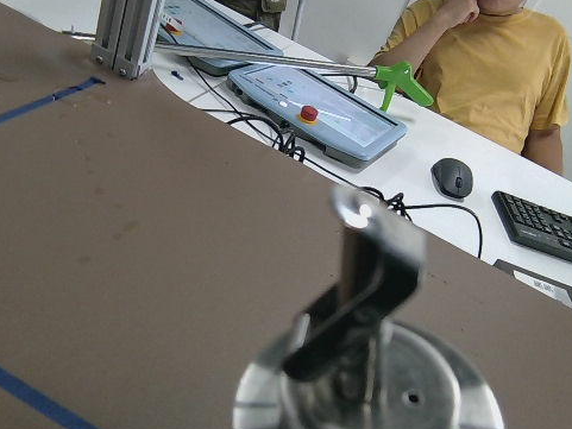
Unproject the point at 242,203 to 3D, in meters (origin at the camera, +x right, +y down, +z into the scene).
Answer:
(-0.044, -0.011, 0.551)

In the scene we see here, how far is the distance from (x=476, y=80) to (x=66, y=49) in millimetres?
1067

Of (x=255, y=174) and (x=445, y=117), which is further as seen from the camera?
(x=445, y=117)

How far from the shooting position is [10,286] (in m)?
0.383

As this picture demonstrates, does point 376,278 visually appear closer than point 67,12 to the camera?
Yes

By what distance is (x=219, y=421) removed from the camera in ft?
1.186

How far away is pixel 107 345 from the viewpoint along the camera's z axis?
37.6 cm

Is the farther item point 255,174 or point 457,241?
point 457,241

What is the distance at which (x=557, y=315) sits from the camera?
595 mm

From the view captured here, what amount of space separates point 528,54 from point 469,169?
0.630 metres

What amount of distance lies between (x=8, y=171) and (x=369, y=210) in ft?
1.330

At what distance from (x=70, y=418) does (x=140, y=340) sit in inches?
2.80

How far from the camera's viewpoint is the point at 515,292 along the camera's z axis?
1.965 feet

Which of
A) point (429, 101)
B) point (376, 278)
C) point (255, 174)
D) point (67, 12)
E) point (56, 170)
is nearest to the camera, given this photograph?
point (376, 278)

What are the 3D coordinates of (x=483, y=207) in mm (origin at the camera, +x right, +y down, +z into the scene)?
(350, -13, 967)

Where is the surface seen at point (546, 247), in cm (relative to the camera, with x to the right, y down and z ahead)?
(43.6, 5.6, 91.1)

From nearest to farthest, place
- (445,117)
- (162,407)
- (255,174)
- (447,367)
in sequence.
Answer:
(447,367) → (162,407) → (255,174) → (445,117)

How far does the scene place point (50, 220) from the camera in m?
0.444

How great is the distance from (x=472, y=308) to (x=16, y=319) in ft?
1.343

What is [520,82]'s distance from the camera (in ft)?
4.614

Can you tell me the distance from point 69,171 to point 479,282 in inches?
16.89

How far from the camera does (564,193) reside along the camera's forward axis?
115.5cm

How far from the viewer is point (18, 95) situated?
1.837 ft
